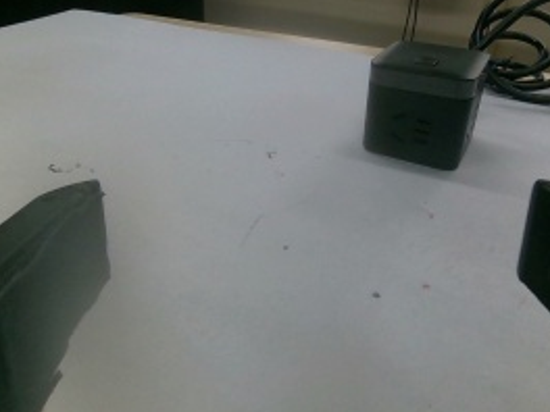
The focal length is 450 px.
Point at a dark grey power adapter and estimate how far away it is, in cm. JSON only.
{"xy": [428, 75], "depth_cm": 24.5}
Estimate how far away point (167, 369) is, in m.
0.154
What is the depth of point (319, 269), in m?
0.194
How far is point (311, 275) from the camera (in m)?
0.191
